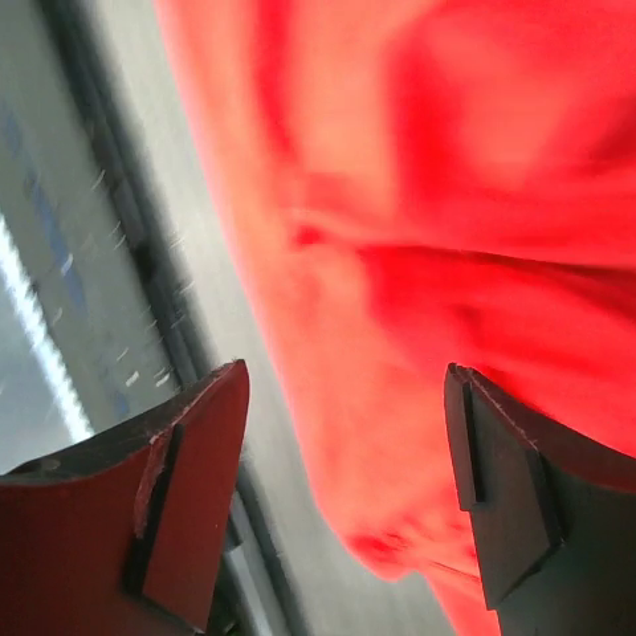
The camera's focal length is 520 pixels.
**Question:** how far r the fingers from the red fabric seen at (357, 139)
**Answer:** 12.1 cm

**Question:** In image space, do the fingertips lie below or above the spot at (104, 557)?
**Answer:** above

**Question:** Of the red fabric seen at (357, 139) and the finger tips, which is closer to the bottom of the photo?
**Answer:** the finger tips

